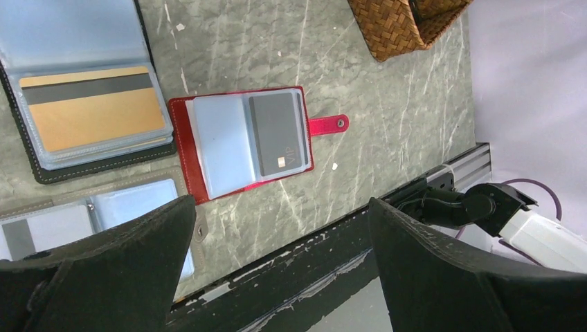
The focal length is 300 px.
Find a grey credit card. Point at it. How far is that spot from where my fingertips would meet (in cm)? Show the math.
Where the fingertips would meet: at (280, 203), depth ≈ 14.9 cm
Grey credit card: at (274, 112), depth ≈ 32.7 cm
Ahead = object depth - fingertip depth = 32.7 - 14.9 = 17.8 cm
Right of the fingertips ≈ -1.4 cm
Down from the fingertips ≈ -7.8 cm
Distance = sqrt(ahead^2 + right^2 + down^2) = sqrt(17.8^2 + (-1.4)^2 + (-7.8)^2) = 19.5 cm
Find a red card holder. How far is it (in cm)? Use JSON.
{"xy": [331, 124], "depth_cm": 36.7}
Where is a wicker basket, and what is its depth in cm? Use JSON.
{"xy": [402, 24], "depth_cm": 37.2}
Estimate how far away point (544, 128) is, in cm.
59.7
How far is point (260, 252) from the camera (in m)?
0.347
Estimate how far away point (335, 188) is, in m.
0.411
